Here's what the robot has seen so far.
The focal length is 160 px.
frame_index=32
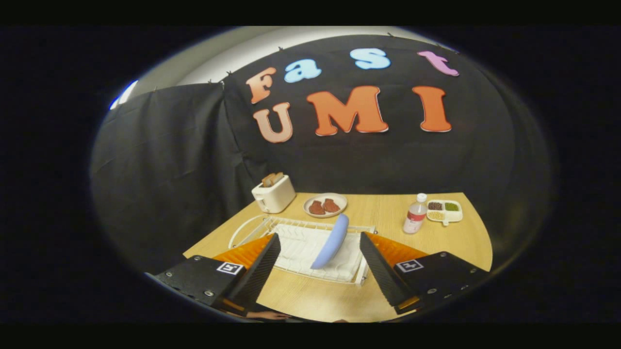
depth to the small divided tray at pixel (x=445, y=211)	45.8 centimetres
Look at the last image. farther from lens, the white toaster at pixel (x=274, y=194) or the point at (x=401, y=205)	The white toaster at pixel (x=274, y=194)
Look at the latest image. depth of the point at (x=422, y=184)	63.8 centimetres
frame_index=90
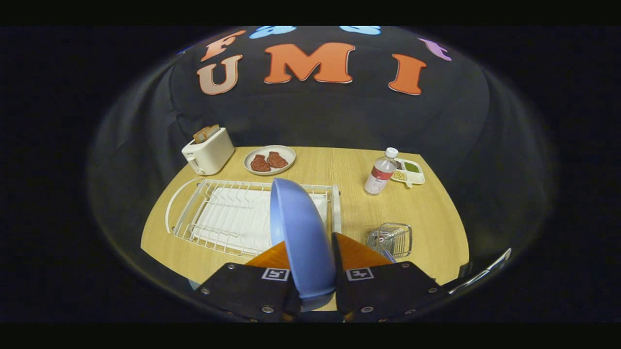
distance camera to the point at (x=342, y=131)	64.8 centimetres
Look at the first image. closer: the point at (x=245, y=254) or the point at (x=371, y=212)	The point at (x=245, y=254)
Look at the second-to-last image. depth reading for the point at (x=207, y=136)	87.7 centimetres
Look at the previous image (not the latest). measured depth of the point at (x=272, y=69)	65.7 centimetres
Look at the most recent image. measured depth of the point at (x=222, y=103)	56.4 centimetres
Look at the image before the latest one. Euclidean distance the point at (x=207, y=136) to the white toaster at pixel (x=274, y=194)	73.8 centimetres
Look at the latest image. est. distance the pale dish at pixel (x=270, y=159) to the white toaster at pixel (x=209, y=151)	23.1 centimetres
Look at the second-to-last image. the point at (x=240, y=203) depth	111.6 centimetres
